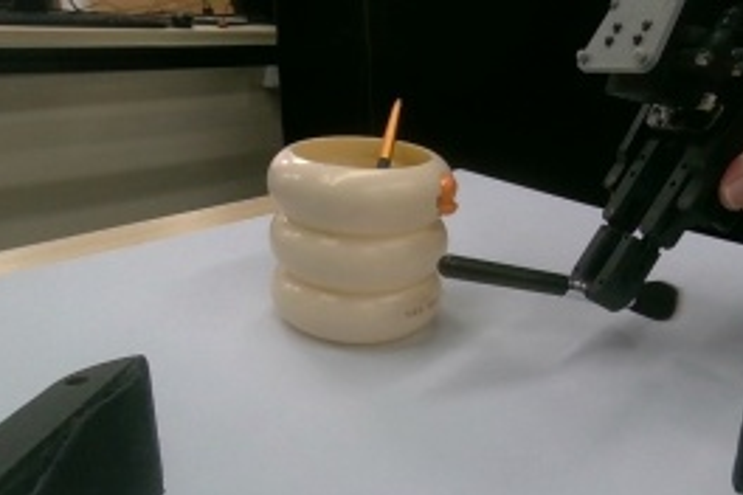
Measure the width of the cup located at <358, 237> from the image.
0.096 m
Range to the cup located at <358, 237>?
0.315 m
